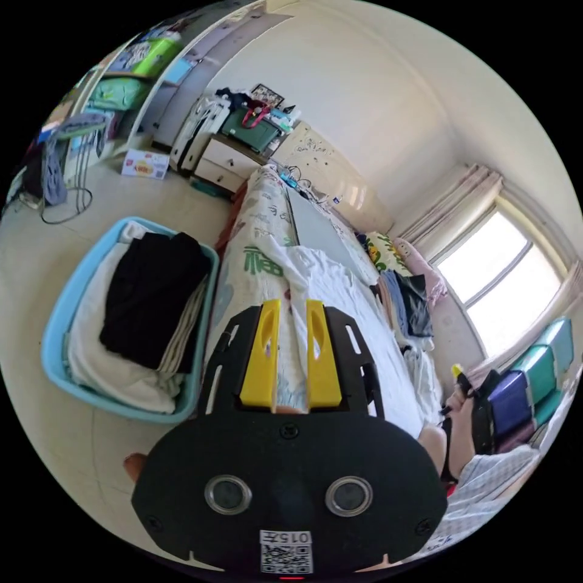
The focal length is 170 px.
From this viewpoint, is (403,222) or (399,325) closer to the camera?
(399,325)

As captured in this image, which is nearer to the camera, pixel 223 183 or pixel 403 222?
pixel 223 183

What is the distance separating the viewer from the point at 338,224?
5.137 feet

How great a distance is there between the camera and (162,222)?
78.5 centimetres

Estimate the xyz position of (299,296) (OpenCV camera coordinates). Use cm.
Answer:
(0.9, -0.2, 33.9)

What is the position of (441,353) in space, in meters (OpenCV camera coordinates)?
(1.534, 0.583, 1.314)

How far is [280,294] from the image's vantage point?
330 millimetres

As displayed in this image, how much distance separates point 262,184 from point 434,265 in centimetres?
230.6

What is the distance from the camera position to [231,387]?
0.208ft

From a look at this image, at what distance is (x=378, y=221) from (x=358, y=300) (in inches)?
90.67

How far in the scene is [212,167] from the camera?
3.502ft

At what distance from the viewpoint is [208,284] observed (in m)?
0.48

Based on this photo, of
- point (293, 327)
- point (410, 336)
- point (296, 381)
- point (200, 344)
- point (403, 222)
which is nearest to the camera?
point (296, 381)

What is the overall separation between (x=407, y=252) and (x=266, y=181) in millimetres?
1558

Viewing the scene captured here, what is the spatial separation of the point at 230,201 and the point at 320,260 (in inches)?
50.78

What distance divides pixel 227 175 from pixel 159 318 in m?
1.38

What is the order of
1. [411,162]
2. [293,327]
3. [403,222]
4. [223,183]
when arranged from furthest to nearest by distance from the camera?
[403,222], [411,162], [223,183], [293,327]

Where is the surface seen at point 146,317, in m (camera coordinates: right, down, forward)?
(-0.324, 0.046, 0.288)

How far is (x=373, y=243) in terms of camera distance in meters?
1.73

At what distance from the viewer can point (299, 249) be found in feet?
1.62

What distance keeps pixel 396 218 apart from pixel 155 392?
3133 millimetres

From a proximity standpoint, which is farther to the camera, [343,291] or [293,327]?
[343,291]

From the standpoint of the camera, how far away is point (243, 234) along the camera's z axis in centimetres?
44.0
